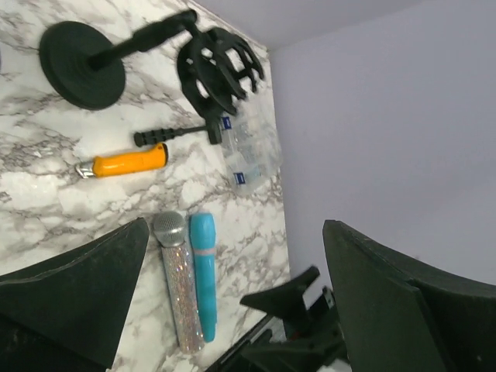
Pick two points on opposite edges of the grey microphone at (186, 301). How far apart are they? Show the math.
Real size ≈ 23.4 cm
Opposite edges: (166, 211), (198, 350)
Size in the image = sqrt((198 - 166)^2 + (350 - 211)^2) = 143 px
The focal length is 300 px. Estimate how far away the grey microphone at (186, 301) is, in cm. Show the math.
Depth = focal length * real size / size in the image = 300 * 23.4 / 143 = 49.1 cm
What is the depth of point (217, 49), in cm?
29.2
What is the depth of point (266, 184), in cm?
81.7
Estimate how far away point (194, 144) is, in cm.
57.6
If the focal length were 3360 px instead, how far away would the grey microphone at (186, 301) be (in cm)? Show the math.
Depth = focal length * real size / size in the image = 3360 * 23.4 / 143 = 549.8 cm
